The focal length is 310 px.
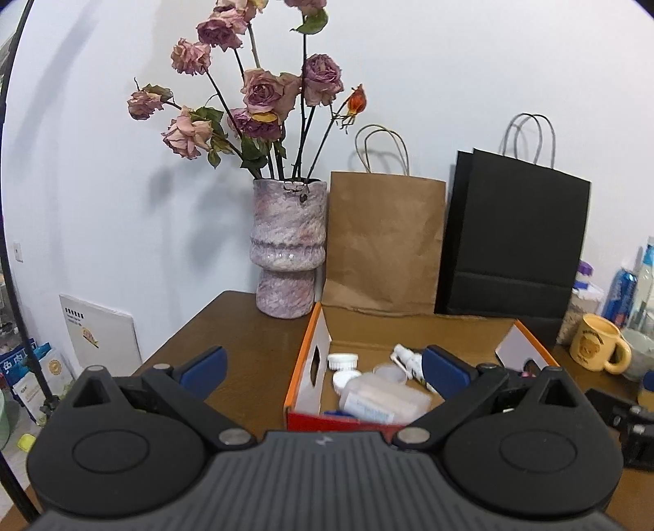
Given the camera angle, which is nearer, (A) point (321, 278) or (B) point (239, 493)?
(B) point (239, 493)

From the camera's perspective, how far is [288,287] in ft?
1.737

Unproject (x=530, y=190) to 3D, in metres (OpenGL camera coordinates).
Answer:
(0.341, 0.136, -0.411)

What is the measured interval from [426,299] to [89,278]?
968 mm

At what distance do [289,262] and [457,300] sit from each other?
0.289 metres

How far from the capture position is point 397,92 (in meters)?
0.494

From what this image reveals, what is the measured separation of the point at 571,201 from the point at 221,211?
0.696 meters

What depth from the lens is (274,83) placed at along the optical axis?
0.329 meters

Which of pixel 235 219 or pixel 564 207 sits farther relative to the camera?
pixel 235 219

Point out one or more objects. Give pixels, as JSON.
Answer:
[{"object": "clear container", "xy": [379, 398]}]

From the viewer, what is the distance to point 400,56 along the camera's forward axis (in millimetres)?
468

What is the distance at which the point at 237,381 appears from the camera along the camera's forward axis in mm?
371

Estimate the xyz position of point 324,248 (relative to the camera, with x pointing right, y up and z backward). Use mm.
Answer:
(-2, 43, -557)

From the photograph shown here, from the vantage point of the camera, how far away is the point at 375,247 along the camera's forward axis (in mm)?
529

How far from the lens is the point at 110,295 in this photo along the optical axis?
2.512ft

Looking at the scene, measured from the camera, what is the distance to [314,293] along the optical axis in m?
0.608

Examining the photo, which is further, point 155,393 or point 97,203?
point 97,203

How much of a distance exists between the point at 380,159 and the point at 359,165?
4.0cm
